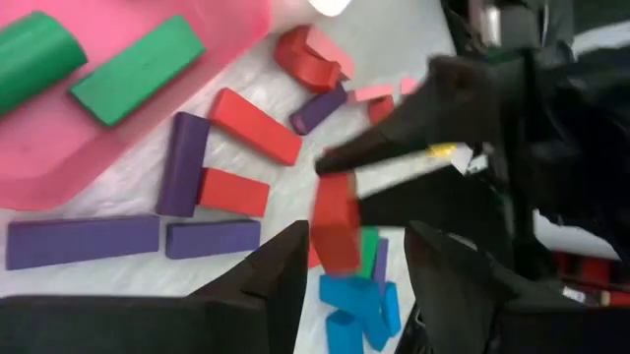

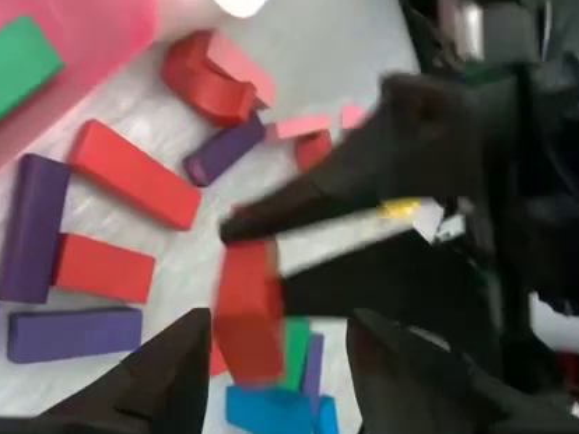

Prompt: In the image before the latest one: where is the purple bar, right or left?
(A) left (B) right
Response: A

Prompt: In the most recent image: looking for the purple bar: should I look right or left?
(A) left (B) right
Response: A

